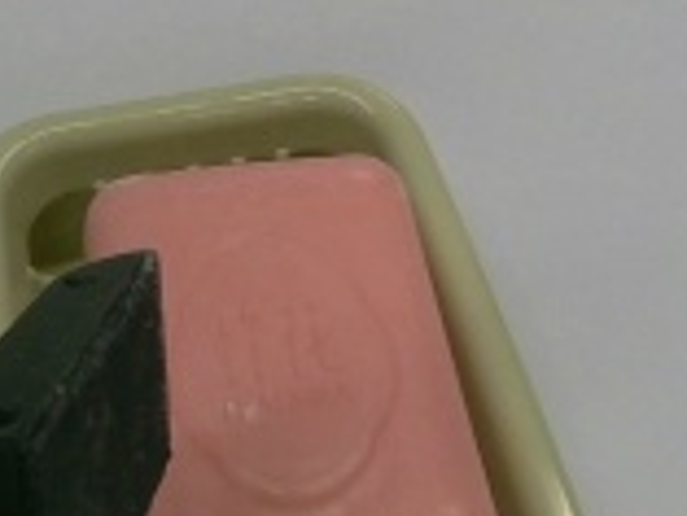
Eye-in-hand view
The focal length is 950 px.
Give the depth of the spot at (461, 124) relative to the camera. 21.9cm.
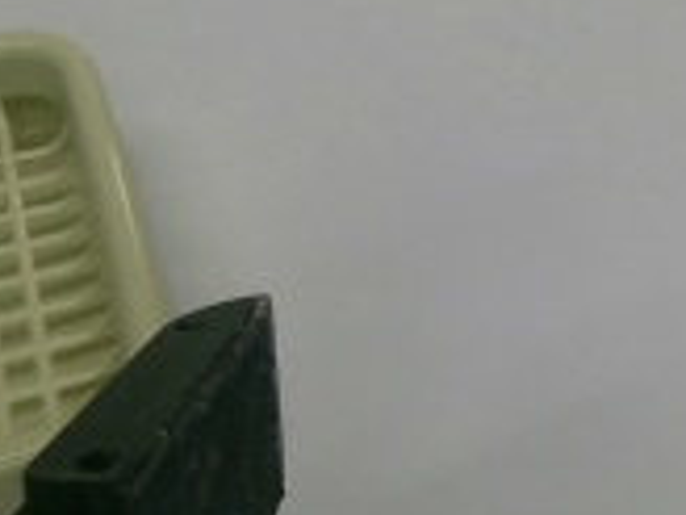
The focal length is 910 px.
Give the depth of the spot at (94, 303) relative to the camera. 19.8cm.
